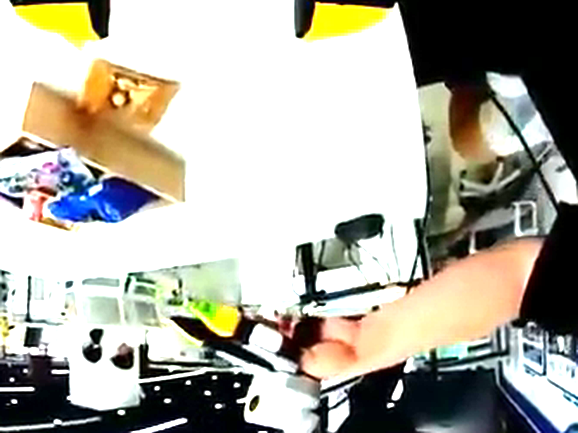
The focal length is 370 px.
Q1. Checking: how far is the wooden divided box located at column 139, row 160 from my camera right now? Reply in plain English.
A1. Approximately 321 millimetres.

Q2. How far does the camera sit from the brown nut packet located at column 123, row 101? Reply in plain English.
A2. Close to 250 millimetres.

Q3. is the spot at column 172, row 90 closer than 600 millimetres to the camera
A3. Yep.

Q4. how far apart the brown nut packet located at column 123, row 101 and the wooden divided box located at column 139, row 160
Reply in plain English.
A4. approx 81 millimetres

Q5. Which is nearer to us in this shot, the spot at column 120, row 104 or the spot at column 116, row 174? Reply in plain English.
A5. Pretty sure it's the spot at column 120, row 104.

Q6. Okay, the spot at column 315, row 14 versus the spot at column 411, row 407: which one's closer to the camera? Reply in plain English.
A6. Should be the spot at column 315, row 14.

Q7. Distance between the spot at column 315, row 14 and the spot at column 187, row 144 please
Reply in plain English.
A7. 288 millimetres

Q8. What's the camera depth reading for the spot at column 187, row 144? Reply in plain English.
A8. Maybe 352 millimetres.

